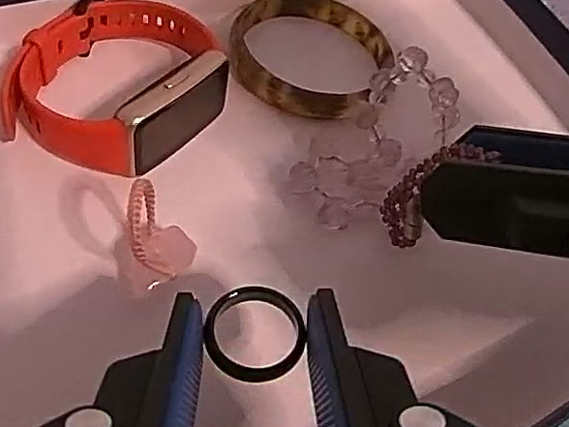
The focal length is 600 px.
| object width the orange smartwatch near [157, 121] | 66 millimetres. |
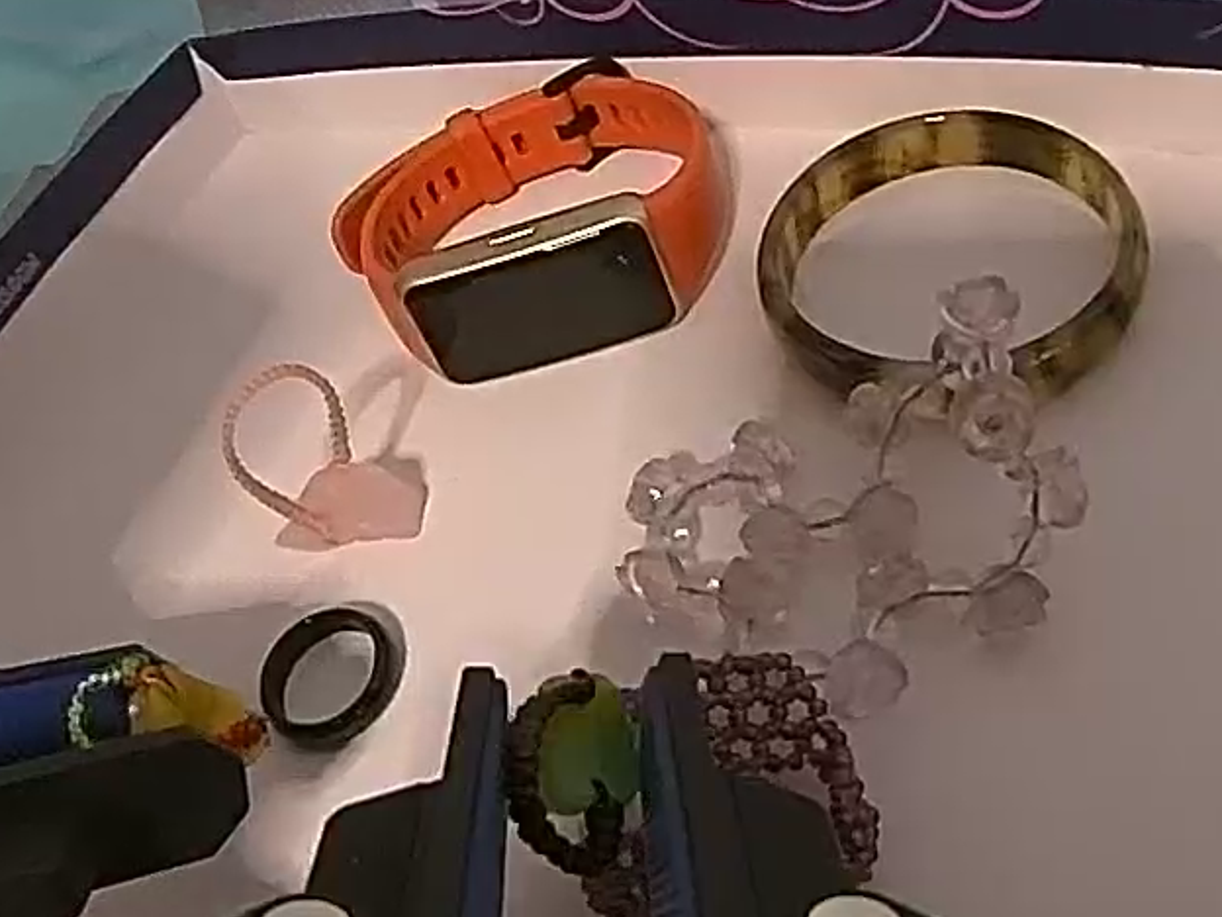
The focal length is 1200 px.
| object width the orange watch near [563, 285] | 61 millimetres. |
